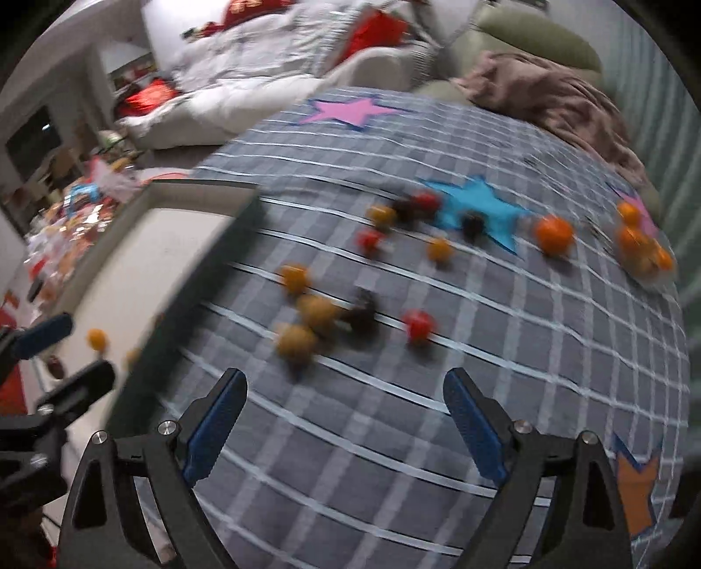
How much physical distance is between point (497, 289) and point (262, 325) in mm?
180

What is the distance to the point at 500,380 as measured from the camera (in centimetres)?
14.9

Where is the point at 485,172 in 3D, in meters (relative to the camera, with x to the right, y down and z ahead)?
(0.174, -0.155, 0.271)

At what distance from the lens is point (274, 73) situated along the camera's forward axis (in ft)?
3.972

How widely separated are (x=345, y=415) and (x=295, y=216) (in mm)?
183

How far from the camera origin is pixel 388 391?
155 millimetres

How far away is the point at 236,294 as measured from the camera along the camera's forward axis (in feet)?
0.665

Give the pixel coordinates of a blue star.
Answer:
(482, 206)

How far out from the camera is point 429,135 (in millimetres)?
329

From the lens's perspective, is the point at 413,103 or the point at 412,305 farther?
the point at 413,103

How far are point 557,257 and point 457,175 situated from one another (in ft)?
0.479

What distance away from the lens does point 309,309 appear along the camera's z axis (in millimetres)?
167

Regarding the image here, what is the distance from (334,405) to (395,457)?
49 mm

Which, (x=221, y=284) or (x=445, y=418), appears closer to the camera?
(x=445, y=418)

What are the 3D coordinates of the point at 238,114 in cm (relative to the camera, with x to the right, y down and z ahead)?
(-52.8, -92.7, 104.3)

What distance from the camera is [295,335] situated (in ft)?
0.521

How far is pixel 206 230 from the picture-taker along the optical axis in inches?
9.69

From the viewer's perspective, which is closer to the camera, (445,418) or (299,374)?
(445,418)
